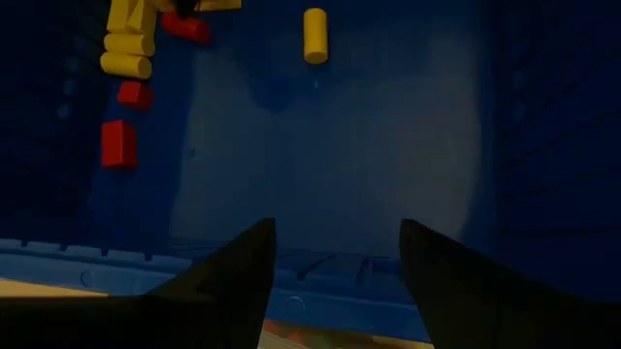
I wonder if the spot at pixel (418,90) is further away from the camera than the spot at pixel (238,316). Answer: Yes.
Which is more close to camera, the spot at pixel (259,294) or the spot at pixel (320,135)? Answer: The spot at pixel (259,294).
At what distance from the camera does the spot at pixel (310,158) appear? Use cm. Answer: Approximately 23.8 cm.
Camera-to-spot at pixel (181,81) range? Use cm. Answer: Approximately 27.3 cm.
I want to know how far the spot at pixel (436,40) is from the camera. Use cm. Answer: Approximately 23.6 cm.
